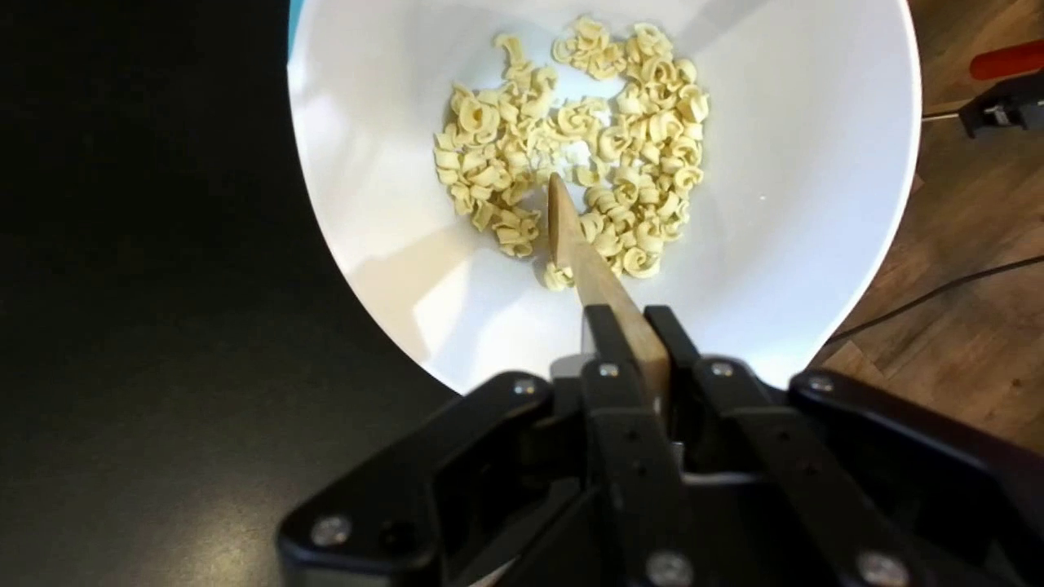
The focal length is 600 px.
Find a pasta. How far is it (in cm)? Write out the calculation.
Position in the image: (652, 162)
Edges: (444, 117), (702, 161)
Span in the image = sqrt((702 - 444)^2 + (161 - 117)^2) = 262 px
True span: about 16.2 cm
Distance = focal length * true span / span in the image = 600 * 16.2 / 262 = 37.1 cm
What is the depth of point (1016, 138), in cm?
123.3
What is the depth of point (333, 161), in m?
0.28
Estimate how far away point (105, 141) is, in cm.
40.9
